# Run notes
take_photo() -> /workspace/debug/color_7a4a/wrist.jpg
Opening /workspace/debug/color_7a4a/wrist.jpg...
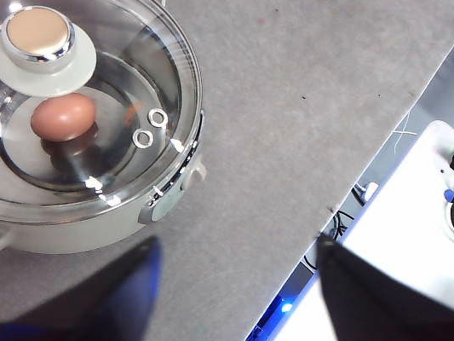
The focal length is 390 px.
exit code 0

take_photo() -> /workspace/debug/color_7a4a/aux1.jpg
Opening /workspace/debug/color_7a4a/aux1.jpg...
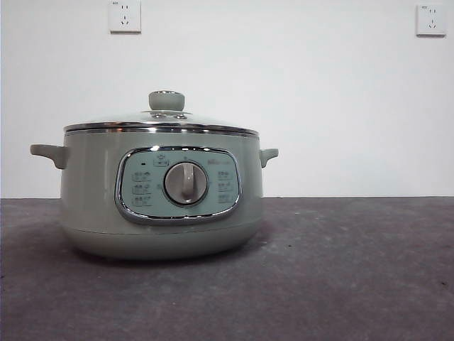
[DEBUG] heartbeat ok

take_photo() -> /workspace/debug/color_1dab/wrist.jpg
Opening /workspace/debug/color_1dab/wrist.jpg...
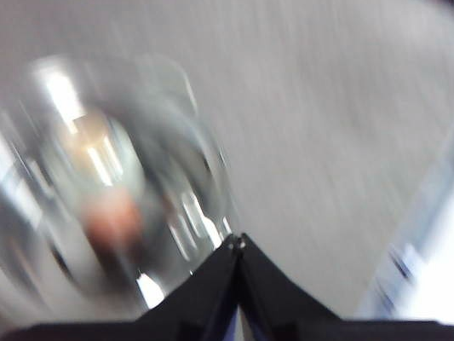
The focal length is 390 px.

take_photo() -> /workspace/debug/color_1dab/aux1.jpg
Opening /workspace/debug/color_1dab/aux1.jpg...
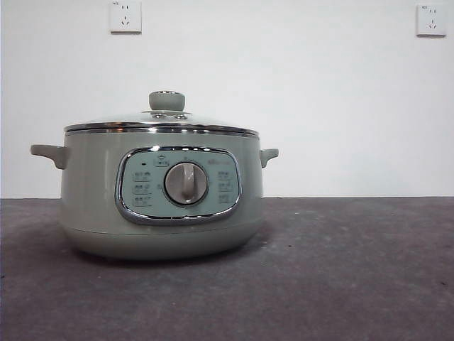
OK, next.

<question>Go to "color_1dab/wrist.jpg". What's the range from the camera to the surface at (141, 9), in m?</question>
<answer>0.637 metres</answer>
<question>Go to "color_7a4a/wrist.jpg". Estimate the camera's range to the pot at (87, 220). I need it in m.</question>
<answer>0.290 metres</answer>
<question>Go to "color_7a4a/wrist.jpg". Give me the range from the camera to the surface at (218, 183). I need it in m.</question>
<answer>0.467 metres</answer>
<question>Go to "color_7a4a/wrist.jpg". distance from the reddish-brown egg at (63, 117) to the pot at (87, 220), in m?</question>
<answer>0.115 metres</answer>
